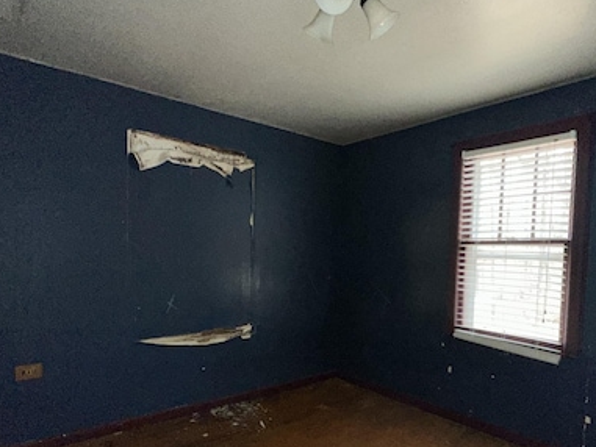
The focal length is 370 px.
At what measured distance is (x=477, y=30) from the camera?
80.9 inches

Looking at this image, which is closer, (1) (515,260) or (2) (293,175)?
(1) (515,260)

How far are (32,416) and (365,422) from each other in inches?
92.8

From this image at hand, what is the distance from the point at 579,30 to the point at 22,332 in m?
3.71

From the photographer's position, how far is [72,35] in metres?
2.39

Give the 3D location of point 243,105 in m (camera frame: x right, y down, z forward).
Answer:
(-0.42, -0.93, 3.31)

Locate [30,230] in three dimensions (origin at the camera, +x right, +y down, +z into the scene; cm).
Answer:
(-171, 8, 260)

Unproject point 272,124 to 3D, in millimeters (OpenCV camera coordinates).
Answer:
(-203, -896, 3767)

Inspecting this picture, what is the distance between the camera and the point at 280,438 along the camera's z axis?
257 centimetres

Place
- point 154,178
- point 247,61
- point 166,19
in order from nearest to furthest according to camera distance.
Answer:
1. point 166,19
2. point 247,61
3. point 154,178

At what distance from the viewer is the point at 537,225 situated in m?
2.50

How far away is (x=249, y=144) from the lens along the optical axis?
3633 mm

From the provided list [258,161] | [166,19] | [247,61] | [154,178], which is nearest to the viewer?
[166,19]

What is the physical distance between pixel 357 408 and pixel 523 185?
7.53ft

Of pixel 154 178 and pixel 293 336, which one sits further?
pixel 293 336

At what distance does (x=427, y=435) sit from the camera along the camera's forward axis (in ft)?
8.42

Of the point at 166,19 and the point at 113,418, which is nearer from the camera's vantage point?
the point at 166,19

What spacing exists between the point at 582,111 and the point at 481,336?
1.71 m

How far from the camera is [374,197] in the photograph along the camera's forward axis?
385 cm

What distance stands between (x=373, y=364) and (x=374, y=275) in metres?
0.93

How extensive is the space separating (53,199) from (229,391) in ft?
6.73

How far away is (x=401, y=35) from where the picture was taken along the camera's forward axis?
2149 mm

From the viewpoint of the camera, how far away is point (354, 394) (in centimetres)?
347
